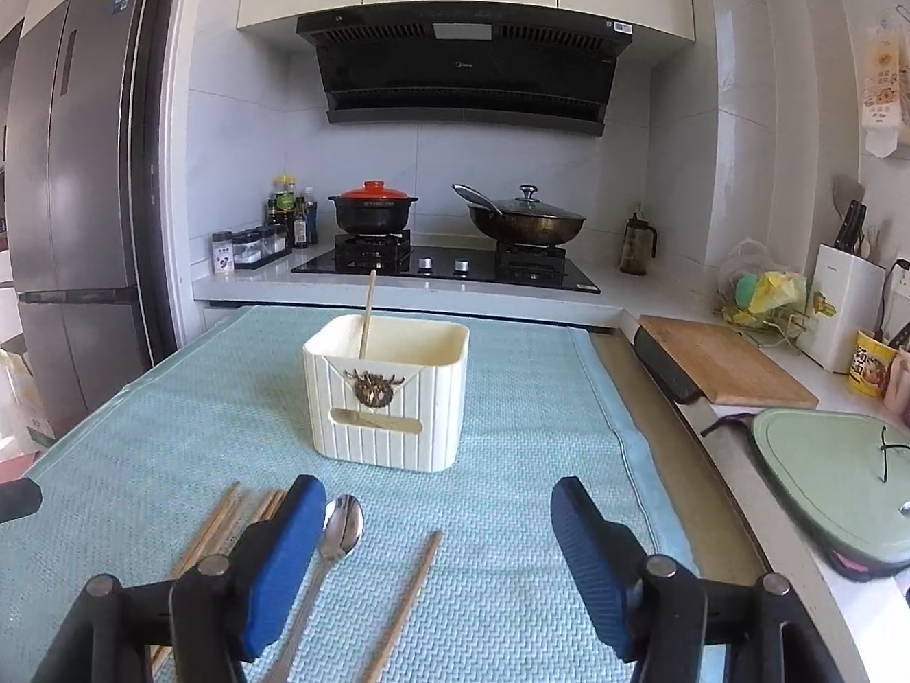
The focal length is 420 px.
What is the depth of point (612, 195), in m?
1.224
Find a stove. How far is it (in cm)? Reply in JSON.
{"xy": [520, 265], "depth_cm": 102.8}
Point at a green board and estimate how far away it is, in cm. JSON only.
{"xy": [795, 439], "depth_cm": 34.3}
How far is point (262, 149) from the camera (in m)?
1.124
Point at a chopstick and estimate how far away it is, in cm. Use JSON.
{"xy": [406, 603], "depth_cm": 28.3}
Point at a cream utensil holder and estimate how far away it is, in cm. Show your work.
Position in the image: (391, 406)
Edge pixels: (306, 386), (463, 398)
Size in the image = sqrt((463 - 306)^2 + (398 - 386)^2) = 157 px
Actual size ≈ 15.7 cm
Distance from the camera = focal length * actual size / size in the image = 420 * 15.7 / 157 = 42.0 cm
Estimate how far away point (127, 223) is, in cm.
80.3
